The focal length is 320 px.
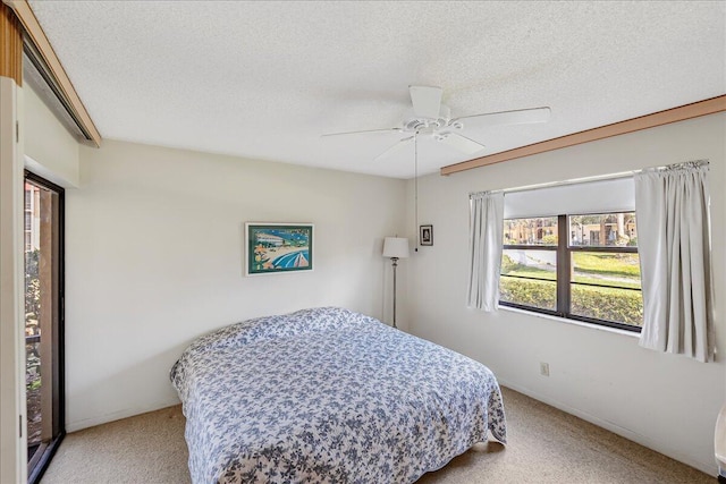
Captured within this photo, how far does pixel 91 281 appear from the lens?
8.21 feet

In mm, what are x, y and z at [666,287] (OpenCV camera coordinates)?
(2085, 312, 2170)

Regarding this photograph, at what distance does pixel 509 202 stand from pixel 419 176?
1.30 m

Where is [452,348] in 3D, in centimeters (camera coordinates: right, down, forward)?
(104, 125, 370)

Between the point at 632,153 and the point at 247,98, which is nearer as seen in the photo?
the point at 247,98

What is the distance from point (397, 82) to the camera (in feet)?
5.41

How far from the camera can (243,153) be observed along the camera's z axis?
3016 mm

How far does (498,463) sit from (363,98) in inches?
99.1

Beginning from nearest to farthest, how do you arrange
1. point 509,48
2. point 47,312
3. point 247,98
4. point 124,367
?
point 509,48 < point 247,98 < point 47,312 < point 124,367

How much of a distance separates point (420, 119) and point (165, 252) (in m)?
2.42

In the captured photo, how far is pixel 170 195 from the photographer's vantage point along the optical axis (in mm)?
2803

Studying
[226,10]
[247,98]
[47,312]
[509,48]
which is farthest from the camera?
[47,312]

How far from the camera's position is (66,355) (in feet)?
7.98

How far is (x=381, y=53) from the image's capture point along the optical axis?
1.41 metres

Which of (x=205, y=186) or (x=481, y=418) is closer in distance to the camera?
(x=481, y=418)

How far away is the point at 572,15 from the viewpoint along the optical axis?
1.19 meters

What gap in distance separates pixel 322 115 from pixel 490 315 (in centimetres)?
259

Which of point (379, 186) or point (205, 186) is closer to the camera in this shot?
point (205, 186)

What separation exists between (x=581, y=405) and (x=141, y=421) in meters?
3.66

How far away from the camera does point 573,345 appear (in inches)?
106

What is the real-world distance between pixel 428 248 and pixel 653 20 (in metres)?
2.98

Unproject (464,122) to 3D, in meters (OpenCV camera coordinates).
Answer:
(0.56, -0.66, 1.75)

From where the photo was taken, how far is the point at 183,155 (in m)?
2.86
